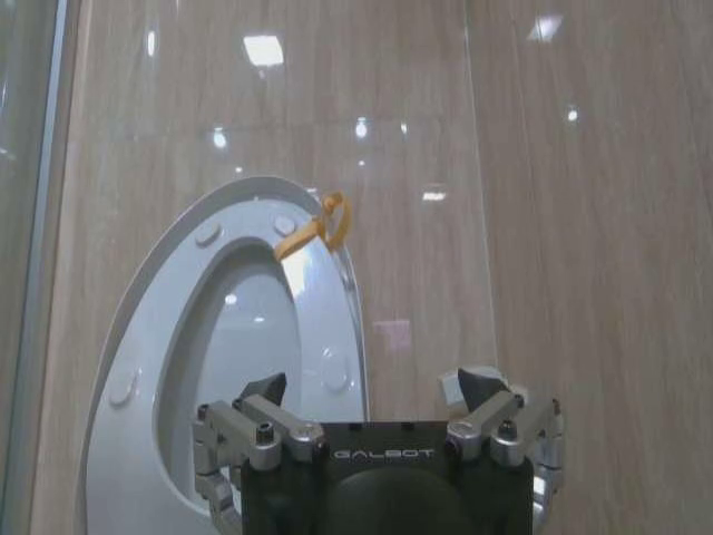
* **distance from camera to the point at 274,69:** 963 mm
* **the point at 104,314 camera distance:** 854 mm
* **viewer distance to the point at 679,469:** 356 mm
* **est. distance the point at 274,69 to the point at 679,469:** 987 mm
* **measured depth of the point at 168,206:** 904 mm
